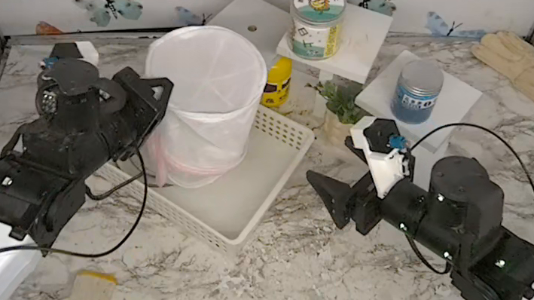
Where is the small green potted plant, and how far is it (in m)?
(340, 97), 1.007 m
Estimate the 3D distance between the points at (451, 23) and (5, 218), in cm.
105.1
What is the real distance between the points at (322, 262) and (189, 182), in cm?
26.1
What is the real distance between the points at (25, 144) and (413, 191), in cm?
43.1
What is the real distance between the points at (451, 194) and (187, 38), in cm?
39.4
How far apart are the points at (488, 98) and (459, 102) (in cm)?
24.7
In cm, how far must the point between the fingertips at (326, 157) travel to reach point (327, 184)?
7.1
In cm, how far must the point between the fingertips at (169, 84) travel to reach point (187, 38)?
8.6
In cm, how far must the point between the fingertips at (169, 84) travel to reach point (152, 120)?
10.4
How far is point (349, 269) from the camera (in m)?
0.918
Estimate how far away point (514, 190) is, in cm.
100.5
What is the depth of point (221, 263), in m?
0.920
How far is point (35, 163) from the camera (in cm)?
54.1
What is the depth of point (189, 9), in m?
1.254
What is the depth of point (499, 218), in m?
0.599
